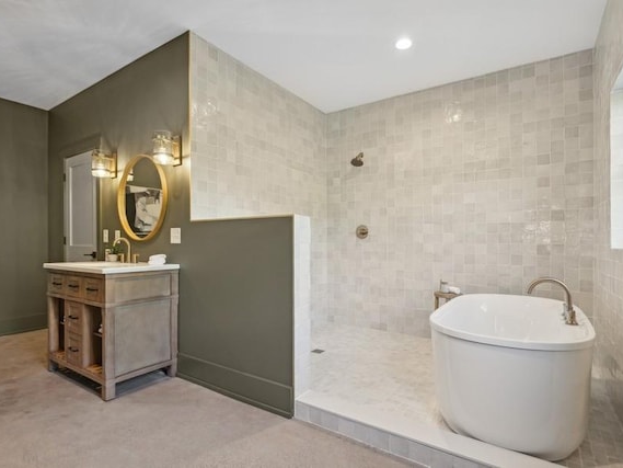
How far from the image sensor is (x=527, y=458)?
4.77ft

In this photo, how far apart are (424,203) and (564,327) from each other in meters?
1.70

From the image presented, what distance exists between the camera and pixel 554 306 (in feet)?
7.99

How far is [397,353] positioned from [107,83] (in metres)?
3.90

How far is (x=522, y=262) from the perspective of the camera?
2.94 metres

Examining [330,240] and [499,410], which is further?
[330,240]

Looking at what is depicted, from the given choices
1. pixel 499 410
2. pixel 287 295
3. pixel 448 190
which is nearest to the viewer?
pixel 499 410

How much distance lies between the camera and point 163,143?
2595 millimetres

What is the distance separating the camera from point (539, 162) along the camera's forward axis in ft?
9.46

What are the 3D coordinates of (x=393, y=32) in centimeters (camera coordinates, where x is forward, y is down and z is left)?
(255, -159, -65)

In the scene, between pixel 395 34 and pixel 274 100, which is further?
pixel 274 100

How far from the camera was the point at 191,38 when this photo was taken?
8.63ft

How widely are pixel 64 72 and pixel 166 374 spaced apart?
306 centimetres

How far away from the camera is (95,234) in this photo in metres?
3.49

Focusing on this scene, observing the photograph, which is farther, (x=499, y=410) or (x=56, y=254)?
(x=56, y=254)

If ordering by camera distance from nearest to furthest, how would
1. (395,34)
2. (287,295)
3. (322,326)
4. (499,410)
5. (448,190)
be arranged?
(499,410) → (287,295) → (395,34) → (448,190) → (322,326)

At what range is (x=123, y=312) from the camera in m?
2.31

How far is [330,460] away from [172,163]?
2.35 m

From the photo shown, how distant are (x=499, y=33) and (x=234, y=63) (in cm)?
224

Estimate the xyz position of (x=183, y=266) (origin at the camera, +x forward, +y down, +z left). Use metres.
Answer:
(2.66, 0.27, 1.03)

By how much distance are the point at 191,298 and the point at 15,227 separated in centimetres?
301

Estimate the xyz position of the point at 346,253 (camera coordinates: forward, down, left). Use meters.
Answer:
(4.03, 0.24, -0.44)

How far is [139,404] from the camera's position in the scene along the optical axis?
7.14 ft
